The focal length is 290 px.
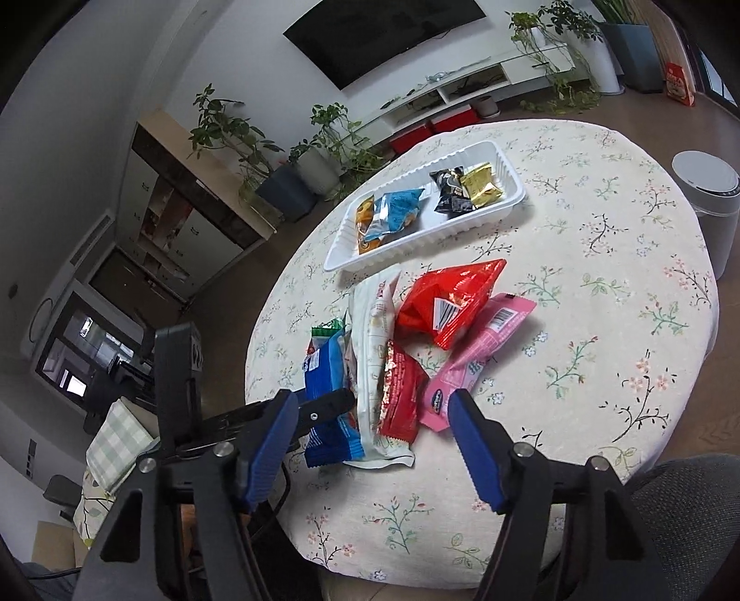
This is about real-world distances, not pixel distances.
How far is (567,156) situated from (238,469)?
432 mm

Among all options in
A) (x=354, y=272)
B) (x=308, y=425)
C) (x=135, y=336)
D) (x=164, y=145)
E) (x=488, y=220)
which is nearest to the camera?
(x=308, y=425)

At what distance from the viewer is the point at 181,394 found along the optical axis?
0.140 m

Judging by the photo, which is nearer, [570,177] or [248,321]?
[570,177]

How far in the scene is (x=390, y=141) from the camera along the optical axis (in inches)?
73.63

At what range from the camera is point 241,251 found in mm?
3248

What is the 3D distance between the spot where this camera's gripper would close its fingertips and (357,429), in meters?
0.085

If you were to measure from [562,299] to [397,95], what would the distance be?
2.277 metres

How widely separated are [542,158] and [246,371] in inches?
21.26

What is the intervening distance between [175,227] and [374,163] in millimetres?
2860

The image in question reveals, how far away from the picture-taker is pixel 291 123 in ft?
6.422

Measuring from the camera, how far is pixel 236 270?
3127mm

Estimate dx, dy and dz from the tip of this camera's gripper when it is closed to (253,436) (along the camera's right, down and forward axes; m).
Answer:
(-0.038, -0.001, -0.051)

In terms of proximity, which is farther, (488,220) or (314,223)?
(314,223)

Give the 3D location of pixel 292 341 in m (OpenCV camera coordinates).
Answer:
(-0.108, 0.029, 0.382)

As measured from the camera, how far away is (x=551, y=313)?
18.5 cm

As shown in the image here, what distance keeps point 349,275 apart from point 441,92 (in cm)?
186.4

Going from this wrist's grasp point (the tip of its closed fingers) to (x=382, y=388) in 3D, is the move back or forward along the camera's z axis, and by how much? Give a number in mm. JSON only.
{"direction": "forward", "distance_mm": 71}

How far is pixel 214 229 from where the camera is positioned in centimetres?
299.4

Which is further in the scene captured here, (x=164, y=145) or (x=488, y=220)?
(x=164, y=145)

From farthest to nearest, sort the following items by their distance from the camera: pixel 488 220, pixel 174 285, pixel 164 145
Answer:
pixel 174 285
pixel 164 145
pixel 488 220

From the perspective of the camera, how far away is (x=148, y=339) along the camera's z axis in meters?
2.707

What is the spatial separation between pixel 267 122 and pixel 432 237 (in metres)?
2.547

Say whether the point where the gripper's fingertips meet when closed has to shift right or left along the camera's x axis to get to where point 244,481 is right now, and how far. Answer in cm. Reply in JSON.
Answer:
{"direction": "left", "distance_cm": 3.4}

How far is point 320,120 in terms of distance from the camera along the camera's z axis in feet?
5.741

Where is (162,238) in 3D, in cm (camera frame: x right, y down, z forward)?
(-306.5, -120.6, 322.3)

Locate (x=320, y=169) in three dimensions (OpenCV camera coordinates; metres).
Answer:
(-0.423, -1.270, 2.119)
